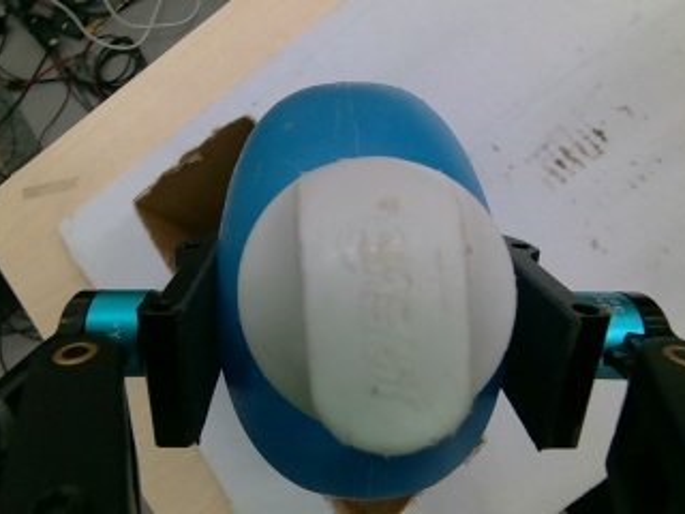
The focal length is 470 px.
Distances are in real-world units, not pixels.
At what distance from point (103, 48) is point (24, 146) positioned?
1.184ft

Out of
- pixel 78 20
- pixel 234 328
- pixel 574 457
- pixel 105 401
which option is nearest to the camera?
pixel 105 401

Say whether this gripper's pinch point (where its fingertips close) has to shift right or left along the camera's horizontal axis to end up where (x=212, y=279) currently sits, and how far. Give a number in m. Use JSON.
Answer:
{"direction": "left", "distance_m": 0.027}

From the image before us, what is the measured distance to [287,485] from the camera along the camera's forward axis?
1.431ft

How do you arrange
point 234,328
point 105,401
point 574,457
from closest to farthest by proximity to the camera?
point 105,401 → point 234,328 → point 574,457

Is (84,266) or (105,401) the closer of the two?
(105,401)

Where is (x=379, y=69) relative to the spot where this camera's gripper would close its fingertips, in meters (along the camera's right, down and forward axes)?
(0.035, -0.193, 0.349)

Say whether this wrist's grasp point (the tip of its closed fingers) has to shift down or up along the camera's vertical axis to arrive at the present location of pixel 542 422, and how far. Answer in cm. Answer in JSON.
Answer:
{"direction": "down", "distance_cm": 2.2}

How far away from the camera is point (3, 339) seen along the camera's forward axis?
3.916 ft

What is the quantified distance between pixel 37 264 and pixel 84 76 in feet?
3.372

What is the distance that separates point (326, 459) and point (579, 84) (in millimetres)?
474

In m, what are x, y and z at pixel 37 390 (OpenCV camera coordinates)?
(-0.040, 0.018, 0.059)

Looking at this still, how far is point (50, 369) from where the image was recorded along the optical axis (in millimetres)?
62

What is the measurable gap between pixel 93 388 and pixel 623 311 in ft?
0.289

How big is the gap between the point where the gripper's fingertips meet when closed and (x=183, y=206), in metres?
0.269

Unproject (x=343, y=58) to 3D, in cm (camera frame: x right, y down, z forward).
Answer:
(0.0, -19.8, 46.6)

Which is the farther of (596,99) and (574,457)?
(596,99)

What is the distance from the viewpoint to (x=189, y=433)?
0.080 m

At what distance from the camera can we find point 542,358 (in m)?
0.085

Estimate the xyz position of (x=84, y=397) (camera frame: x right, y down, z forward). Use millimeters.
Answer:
(-34, 18, 58)

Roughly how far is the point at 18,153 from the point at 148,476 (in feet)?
3.954

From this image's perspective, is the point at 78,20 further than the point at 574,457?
Yes

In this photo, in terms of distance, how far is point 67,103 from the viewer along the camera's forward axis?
126.8cm

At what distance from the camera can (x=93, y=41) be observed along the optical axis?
1276 mm

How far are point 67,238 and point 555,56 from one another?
52.2cm

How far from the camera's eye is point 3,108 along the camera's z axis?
1274 mm

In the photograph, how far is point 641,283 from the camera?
1.415ft
